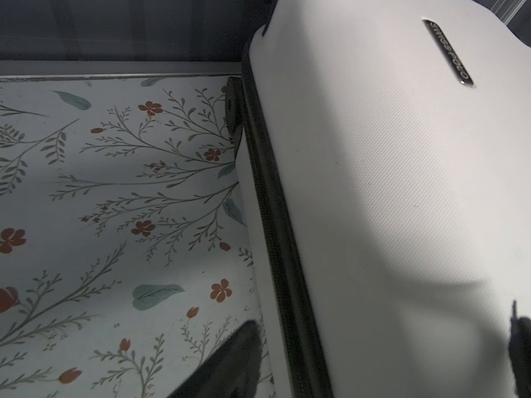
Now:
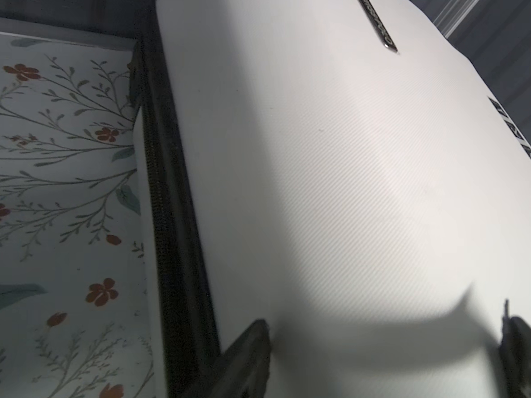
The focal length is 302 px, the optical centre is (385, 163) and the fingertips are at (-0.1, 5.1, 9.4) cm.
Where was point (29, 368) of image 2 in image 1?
[180, 349]
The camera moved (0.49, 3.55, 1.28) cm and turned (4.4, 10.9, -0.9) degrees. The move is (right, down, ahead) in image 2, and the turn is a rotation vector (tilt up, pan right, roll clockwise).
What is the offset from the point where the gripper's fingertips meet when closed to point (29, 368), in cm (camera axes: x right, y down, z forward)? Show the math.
Same point in image 1: (180, 349)
Lens distortion: small, but non-square pixels can throw off triangulation
Estimated depth: about 17.0 cm
Right of the camera: about -20.1 cm
Down from the camera: about 10.8 cm
Offset = (right, down, depth) - fingertips = (-20.1, 10.8, 17.0) - (-0.1, 5.1, 9.4) = (-20.0, 5.7, 7.6) cm
Between the fingers? no
